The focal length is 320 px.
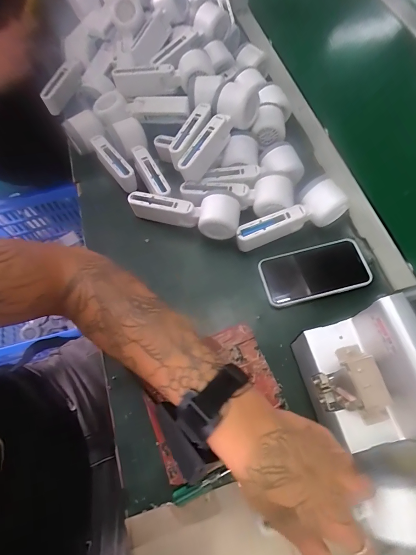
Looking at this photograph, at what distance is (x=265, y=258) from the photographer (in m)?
0.451

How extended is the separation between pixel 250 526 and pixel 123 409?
188mm

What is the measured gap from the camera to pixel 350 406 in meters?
0.299

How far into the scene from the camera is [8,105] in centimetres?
56.5

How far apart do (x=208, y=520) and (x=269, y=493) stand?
14.7 centimetres

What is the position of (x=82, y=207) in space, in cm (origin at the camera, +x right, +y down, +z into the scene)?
(-20.1, -11.1, 50.3)

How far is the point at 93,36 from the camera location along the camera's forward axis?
0.555 m

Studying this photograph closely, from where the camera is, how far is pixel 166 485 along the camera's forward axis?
0.352 meters

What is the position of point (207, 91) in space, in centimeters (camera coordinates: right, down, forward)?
(-0.1, -26.7, 45.2)

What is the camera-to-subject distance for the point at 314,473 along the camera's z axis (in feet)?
0.794

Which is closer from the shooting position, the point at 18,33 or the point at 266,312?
the point at 266,312

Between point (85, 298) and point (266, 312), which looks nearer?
point (85, 298)

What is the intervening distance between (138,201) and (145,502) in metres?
0.375

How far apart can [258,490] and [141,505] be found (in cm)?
17.6

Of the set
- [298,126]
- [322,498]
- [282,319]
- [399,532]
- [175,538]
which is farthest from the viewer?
[298,126]

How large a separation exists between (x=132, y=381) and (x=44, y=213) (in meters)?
0.768

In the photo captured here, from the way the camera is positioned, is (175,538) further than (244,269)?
No

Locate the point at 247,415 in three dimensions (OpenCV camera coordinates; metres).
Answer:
(0.031, 0.109, 0.250)

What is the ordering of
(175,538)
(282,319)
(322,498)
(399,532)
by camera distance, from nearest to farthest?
(322,498), (399,532), (175,538), (282,319)

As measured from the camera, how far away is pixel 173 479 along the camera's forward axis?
32.0cm

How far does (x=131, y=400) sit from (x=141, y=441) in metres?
0.047

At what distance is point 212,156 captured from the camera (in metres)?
0.459

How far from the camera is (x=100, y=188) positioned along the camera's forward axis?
507 mm
